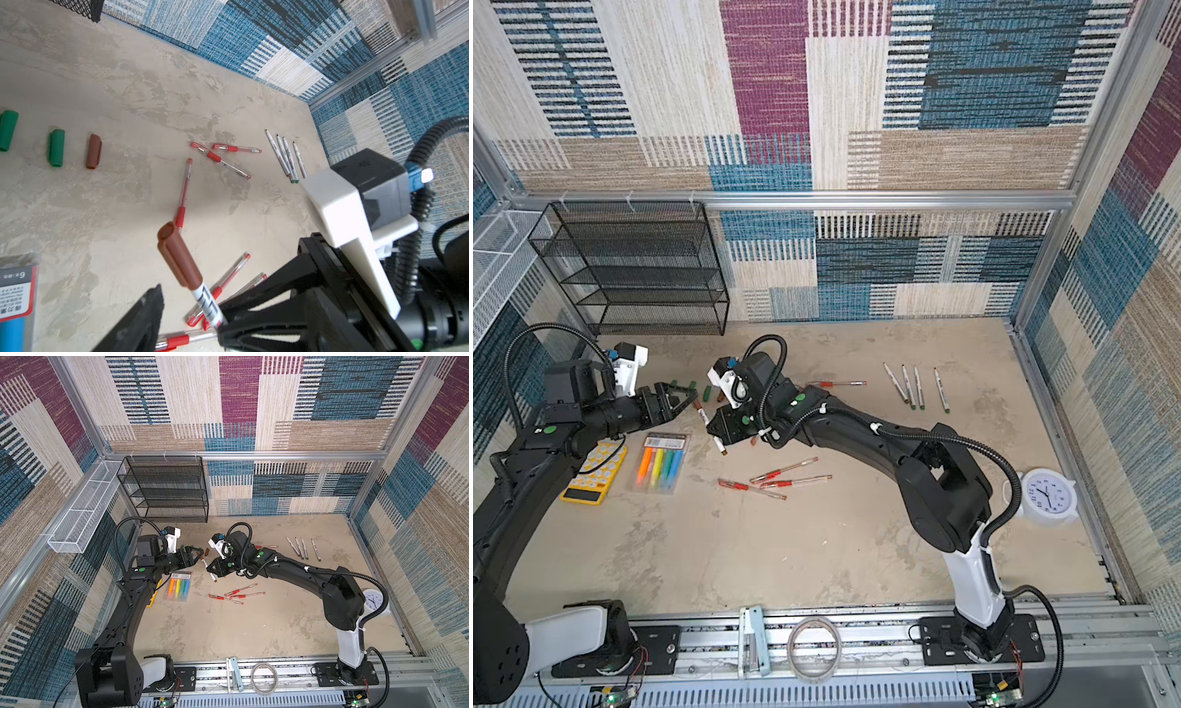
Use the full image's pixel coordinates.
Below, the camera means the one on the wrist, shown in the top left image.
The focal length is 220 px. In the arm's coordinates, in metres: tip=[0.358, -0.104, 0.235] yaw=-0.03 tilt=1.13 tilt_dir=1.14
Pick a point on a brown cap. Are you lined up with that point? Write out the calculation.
Brown cap: at (178, 255)
Where the gripper would land if lowered vertically: (111, 306)
Error right in the image ≈ -0.016 m, ignoring height (the point only appears right of the landing spot because of the viewpoint)
Error up in the image ≈ 0.021 m
Image right, in the arm's axes = (cos(yaw), sin(yaw)) = (cos(-0.03), sin(-0.03)) = (1.000, -0.030)
Image up, in the arm's axes = (-sin(yaw), cos(yaw)) = (0.030, 1.000)
Move = error right · image right + error up · image up = -0.016 · (1.000, -0.030) + 0.021 · (0.030, 1.000) = (-0.015, 0.021) m
Goal = tip + move = (0.358, -0.104) + (-0.015, 0.021) = (0.343, -0.083) m
Distance to move = √((-0.015)² + 0.021²) = 0.026 m
Lined up (within 0.02 m)? 0.026 ≥ 0.02, so no
